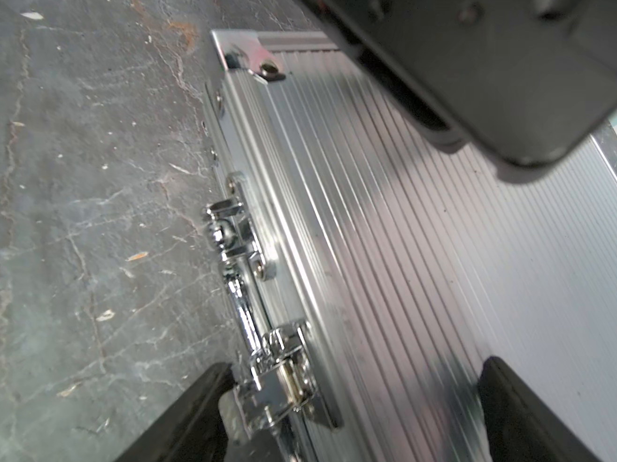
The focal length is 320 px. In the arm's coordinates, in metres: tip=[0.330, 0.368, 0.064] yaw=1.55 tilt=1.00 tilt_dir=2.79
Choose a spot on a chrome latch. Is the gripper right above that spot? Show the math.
Chrome latch: pixel (280, 387)
Going straight down, the gripper lands at: (354, 388)
Offset right in the image: about -0.022 m
Offset up in the image: about 0.001 m
Image right, in the arm's axes = (cos(yaw), sin(yaw)) = (cos(1.55), sin(1.55)) = (0.021, 1.000)
Image up, in the arm's axes = (-sin(yaw), cos(yaw)) = (-1.000, 0.021)
Move = offset right * image right + offset up * image up = -0.022 * (0.021, 1.000) + 0.001 * (-1.000, 0.021) = (-0.001, -0.022) m
New position = tip + move = (0.330, 0.368) + (-0.001, -0.022) = (0.329, 0.346) m
Distance to move = sqrt((-0.001)^2 + (-0.022)^2) = 0.022 m
Lined up (within 0.02 m)? 0.022 >= 0.02, so no
